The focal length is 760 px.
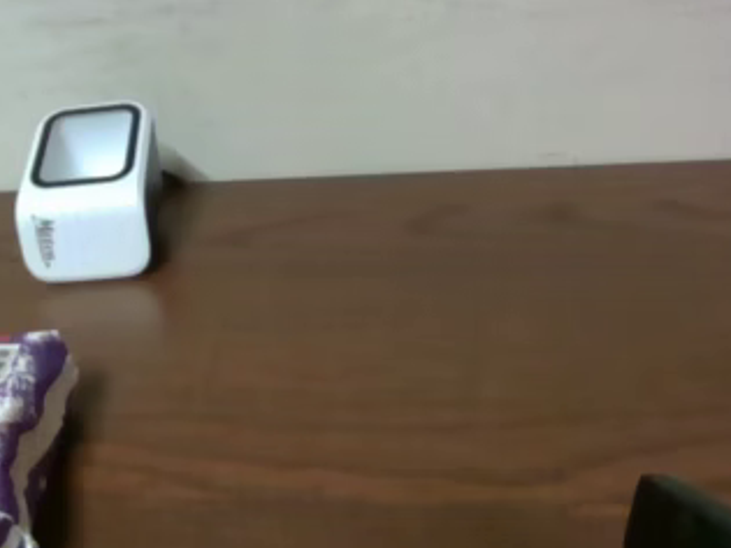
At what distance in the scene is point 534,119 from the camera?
59.6 cm

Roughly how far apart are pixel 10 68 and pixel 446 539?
50.2 cm

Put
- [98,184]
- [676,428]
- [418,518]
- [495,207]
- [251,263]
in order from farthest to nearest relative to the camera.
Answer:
[495,207] > [251,263] > [98,184] > [676,428] > [418,518]

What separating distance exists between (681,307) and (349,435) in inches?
7.94

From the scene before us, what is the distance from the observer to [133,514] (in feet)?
1.034

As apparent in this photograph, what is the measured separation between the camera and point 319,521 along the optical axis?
314 mm

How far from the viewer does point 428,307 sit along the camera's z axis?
45.0 cm

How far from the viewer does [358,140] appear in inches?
23.87

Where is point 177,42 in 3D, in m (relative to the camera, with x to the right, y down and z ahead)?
(-0.145, -0.178, 0.568)

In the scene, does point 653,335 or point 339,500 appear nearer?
point 339,500

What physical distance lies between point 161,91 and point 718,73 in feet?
1.324

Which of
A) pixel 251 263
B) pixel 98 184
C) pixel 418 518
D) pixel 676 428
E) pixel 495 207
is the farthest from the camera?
pixel 495 207

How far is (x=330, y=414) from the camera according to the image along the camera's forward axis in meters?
0.370

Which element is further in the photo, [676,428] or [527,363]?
[527,363]

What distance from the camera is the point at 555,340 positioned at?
0.419 metres

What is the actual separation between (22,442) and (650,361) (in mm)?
301

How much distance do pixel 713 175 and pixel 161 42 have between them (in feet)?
1.357

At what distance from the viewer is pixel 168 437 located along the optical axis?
358mm

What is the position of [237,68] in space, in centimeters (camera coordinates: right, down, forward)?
(-9.9, -15.9, 57.7)

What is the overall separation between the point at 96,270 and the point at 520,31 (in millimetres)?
342

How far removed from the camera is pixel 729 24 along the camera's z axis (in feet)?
1.837

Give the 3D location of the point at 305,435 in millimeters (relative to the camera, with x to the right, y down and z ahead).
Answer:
(-30, 77, 359)

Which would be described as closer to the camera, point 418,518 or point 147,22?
point 418,518
